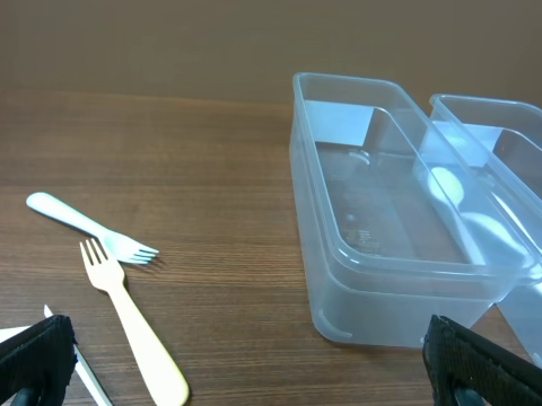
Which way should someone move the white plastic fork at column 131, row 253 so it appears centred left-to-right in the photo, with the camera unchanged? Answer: right
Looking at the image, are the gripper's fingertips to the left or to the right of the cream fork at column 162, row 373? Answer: right
